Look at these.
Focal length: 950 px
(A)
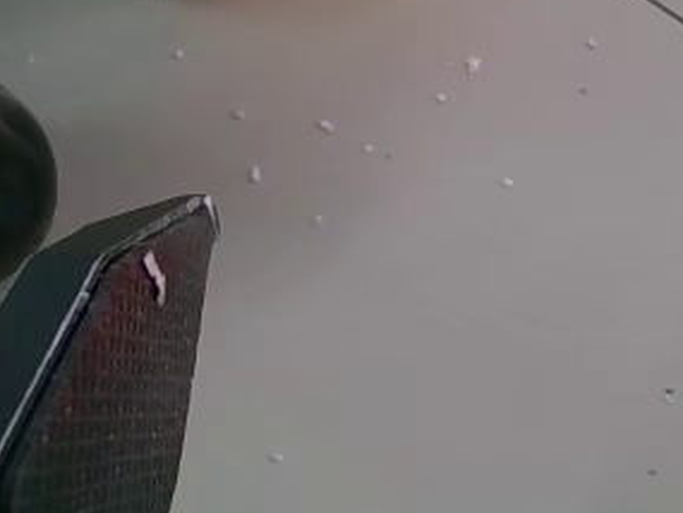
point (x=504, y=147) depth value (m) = 0.260
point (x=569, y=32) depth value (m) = 0.280
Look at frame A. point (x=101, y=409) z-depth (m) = 0.073
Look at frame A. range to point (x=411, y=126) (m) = 0.265
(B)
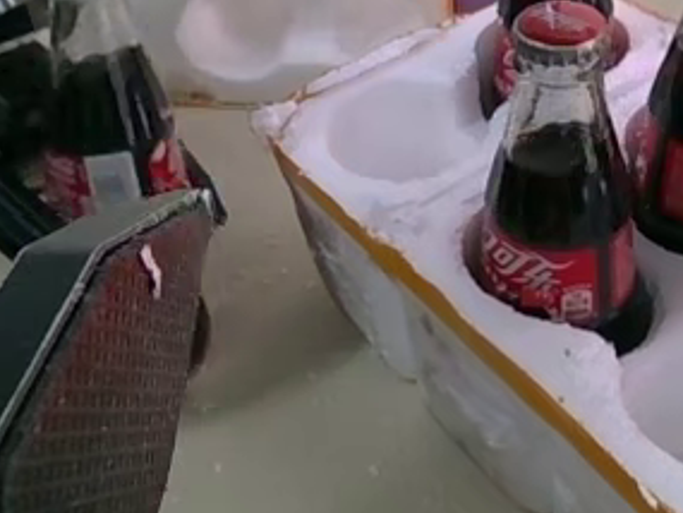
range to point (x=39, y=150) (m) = 0.357
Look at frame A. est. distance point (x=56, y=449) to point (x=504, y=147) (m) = 0.209
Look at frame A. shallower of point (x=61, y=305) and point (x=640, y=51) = point (x=61, y=305)
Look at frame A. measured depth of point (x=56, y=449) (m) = 0.066
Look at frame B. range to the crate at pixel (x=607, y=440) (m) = 0.257
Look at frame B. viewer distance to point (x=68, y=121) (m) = 0.330
